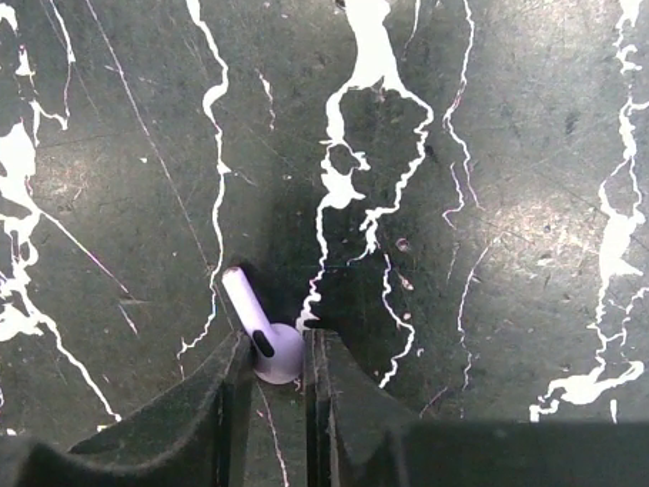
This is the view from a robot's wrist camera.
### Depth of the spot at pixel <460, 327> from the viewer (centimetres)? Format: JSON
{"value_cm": 14.3}

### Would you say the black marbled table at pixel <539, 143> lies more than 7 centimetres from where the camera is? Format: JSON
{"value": true}

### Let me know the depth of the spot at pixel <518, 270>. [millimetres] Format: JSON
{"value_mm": 136}

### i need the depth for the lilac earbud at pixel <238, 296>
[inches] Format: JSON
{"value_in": 5.6}

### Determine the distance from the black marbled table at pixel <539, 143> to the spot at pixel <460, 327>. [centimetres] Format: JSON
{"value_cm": 4.9}

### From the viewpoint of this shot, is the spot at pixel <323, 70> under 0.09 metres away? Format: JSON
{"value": false}

